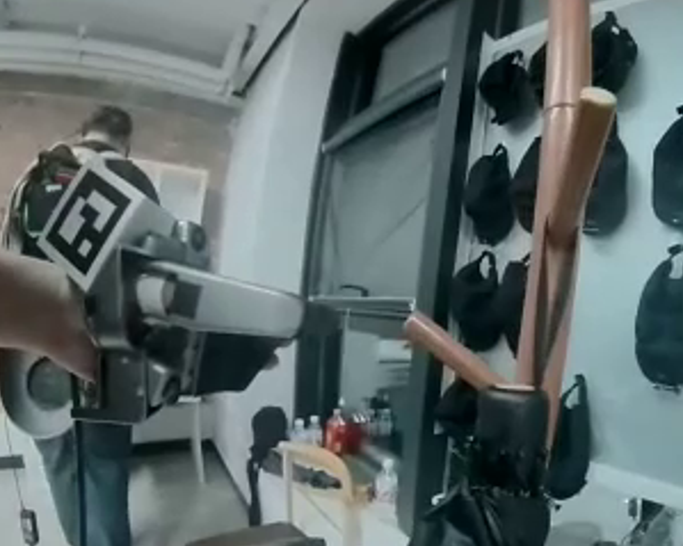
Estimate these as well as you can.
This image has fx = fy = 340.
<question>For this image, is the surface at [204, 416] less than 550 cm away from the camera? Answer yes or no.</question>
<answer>yes</answer>
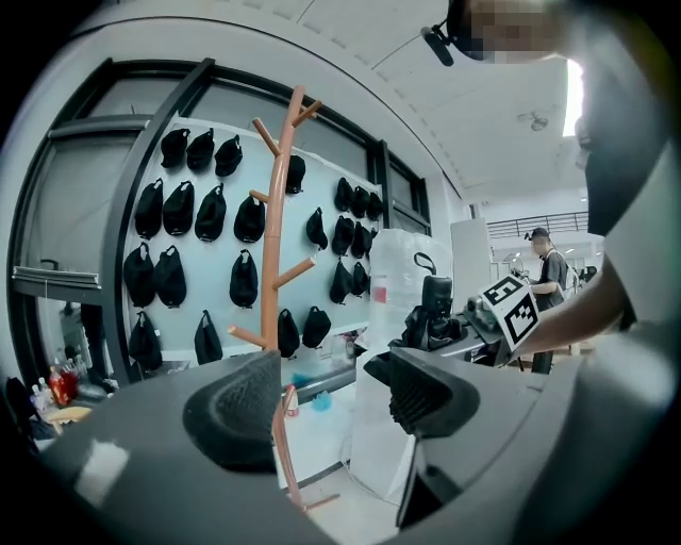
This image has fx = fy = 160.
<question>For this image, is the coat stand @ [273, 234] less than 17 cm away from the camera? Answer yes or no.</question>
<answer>no</answer>
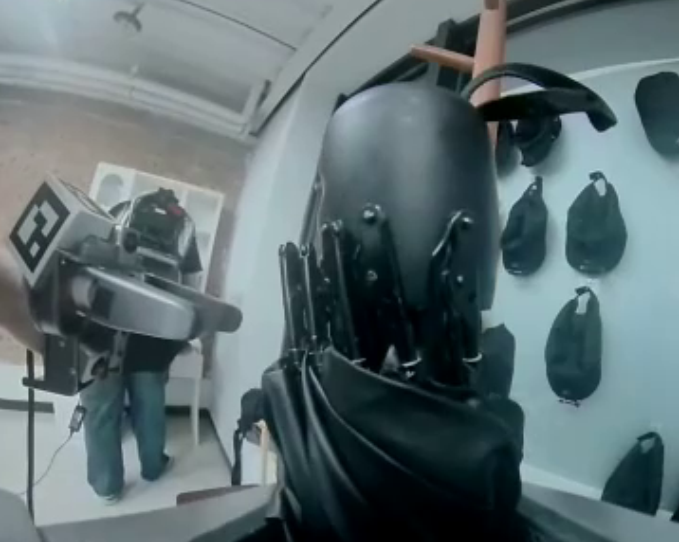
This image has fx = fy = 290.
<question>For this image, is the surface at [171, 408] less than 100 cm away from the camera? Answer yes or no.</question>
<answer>no</answer>
